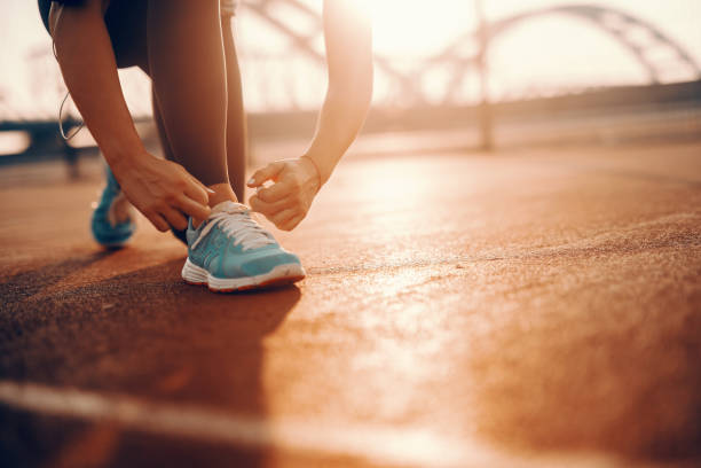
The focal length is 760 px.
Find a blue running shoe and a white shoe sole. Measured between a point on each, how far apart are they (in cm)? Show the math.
Blue running shoe: pixel (236, 254), depth ≈ 118.9 cm
White shoe sole: pixel (243, 282), depth ≈ 116.8 cm
Difference in the image plane ≈ 4.6 cm
Depth difference = 118.9 - 116.8 = 2.1 cm
Straight-line distance = sqrt(difference in the image plane^2 + depth difference^2) = sqrt(4.6^2 + 2.1^2) = 5.1 cm
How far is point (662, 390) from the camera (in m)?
0.768
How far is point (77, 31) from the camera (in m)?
1.142
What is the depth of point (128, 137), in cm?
116.6
